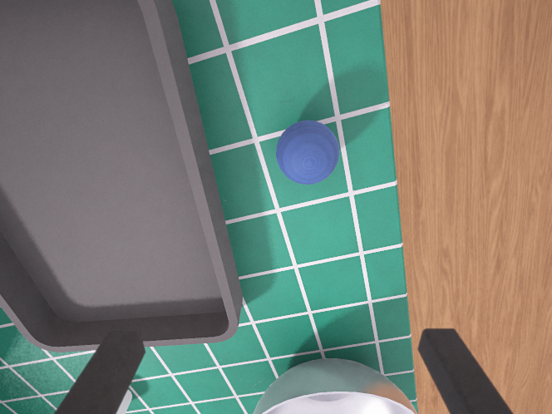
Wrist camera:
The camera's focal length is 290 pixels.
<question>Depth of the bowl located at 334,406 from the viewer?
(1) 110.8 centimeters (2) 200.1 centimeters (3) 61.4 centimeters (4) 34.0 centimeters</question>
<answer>4</answer>
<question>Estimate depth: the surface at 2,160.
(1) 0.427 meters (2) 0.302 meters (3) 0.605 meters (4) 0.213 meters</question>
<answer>4</answer>
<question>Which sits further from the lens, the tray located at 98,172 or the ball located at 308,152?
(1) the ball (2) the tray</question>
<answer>2</answer>
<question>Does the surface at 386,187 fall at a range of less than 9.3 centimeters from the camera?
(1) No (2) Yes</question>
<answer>1</answer>
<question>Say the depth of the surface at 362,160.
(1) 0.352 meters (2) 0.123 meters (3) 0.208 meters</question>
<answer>3</answer>
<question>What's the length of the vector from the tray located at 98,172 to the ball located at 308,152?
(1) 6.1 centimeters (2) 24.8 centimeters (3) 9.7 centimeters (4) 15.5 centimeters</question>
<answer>4</answer>
